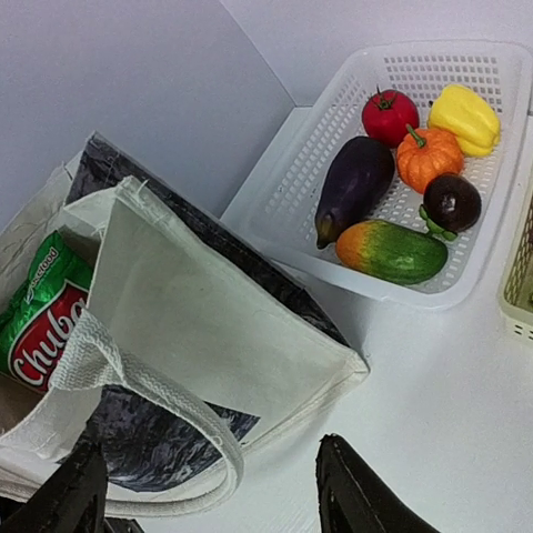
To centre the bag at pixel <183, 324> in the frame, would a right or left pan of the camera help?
left

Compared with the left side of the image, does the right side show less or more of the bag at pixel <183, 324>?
less

